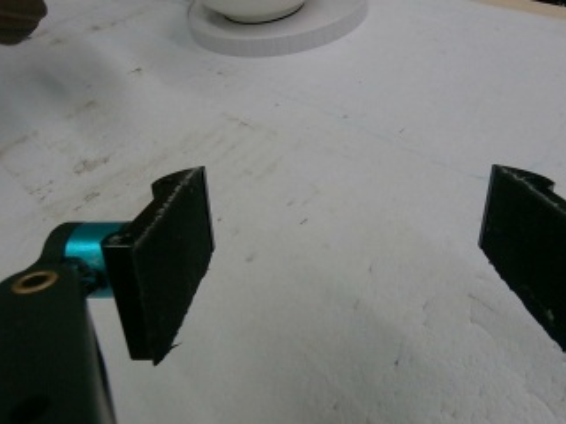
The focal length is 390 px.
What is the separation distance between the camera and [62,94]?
1.041ft

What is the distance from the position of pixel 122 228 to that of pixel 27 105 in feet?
0.968

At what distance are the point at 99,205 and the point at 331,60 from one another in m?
0.192

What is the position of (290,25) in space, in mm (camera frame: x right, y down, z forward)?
(7, -151, 311)

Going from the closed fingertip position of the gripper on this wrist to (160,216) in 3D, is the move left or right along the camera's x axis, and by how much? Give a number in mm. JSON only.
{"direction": "left", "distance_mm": 44}

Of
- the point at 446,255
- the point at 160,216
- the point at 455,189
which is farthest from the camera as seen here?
the point at 455,189

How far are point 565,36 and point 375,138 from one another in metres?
0.183

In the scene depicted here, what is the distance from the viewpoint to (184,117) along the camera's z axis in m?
0.271

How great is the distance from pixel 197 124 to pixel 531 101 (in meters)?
0.215

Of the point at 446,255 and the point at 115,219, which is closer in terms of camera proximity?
the point at 446,255

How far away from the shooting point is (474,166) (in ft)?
0.651

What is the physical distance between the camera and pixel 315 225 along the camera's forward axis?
19.0cm

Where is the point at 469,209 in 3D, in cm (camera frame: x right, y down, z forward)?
(9.1, -0.1, 18.1)

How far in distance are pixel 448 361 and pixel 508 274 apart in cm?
5.9

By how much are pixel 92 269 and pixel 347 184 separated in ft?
0.479

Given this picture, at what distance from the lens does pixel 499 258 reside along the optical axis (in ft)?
0.320

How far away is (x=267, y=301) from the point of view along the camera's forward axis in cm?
16.7

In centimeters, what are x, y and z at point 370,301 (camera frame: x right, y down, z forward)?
(3.7, 3.7, 15.9)

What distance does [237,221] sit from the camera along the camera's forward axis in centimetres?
20.0

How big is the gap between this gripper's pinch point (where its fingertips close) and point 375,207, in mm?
85

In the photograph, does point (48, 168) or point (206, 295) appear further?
point (48, 168)

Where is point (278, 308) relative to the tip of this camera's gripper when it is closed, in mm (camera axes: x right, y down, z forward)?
(-20, 34, 53)

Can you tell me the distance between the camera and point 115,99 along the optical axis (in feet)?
0.984

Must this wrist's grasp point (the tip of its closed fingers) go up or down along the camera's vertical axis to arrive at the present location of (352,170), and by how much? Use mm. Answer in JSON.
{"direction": "up", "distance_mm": 29}

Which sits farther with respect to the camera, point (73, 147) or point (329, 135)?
point (73, 147)

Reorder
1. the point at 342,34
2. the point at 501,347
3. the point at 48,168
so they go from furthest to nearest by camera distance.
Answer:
the point at 342,34
the point at 48,168
the point at 501,347

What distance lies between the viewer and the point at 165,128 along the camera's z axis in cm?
26.6
